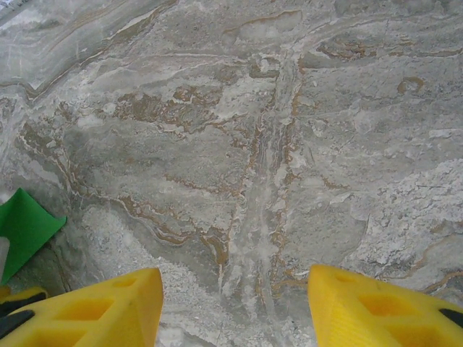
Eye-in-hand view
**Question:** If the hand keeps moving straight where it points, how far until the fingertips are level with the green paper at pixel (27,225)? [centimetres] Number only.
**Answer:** 19.3

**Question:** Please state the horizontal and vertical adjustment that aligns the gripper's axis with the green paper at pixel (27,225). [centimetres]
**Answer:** 23.2 to the left and 11.6 down

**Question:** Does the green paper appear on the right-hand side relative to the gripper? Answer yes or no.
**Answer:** No

